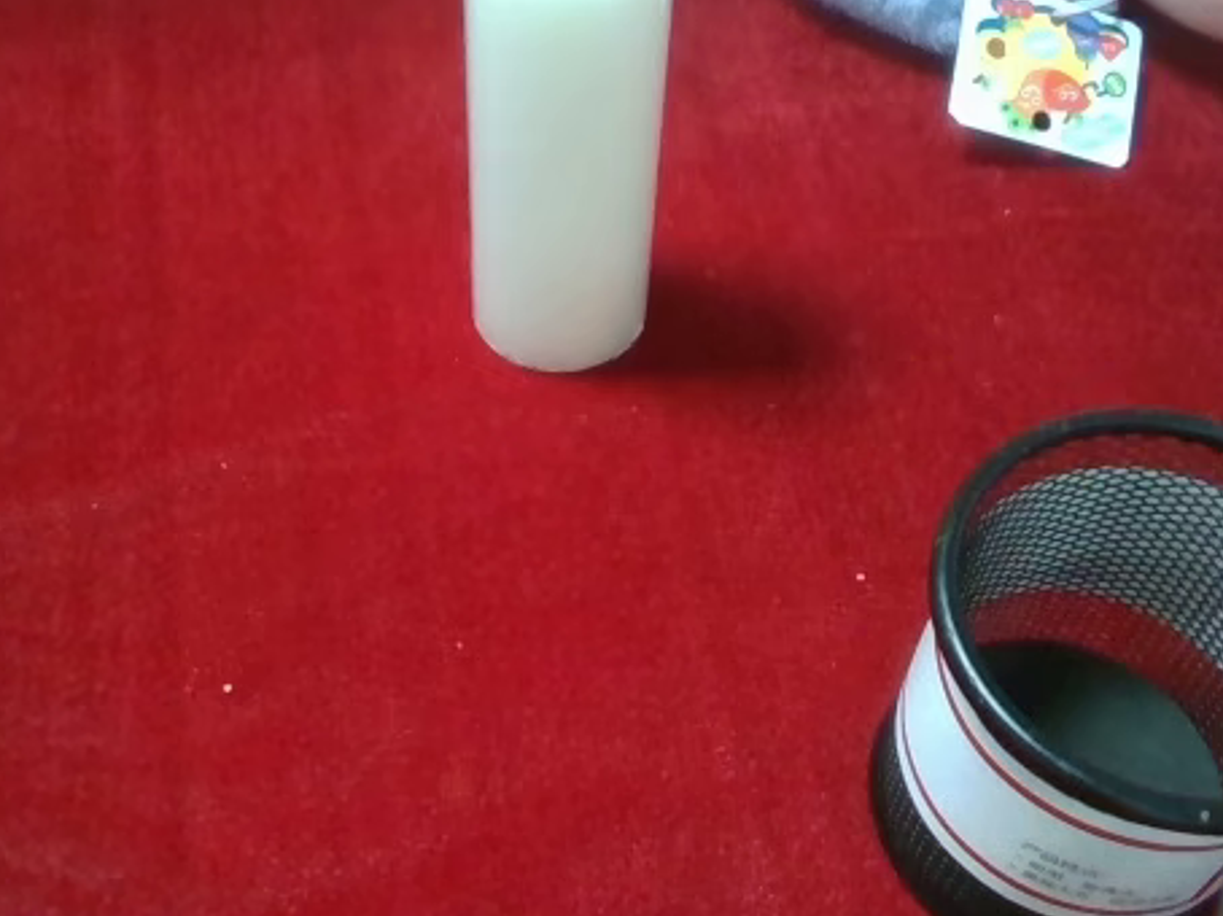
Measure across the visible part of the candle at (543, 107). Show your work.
Real size ≈ 4.5 cm
Endpoints: (470, 107), (661, 107)
Size in pixels = 661 − 470 = 191 px
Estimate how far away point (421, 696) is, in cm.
40.1
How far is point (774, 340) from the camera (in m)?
0.462
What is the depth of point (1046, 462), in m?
0.331
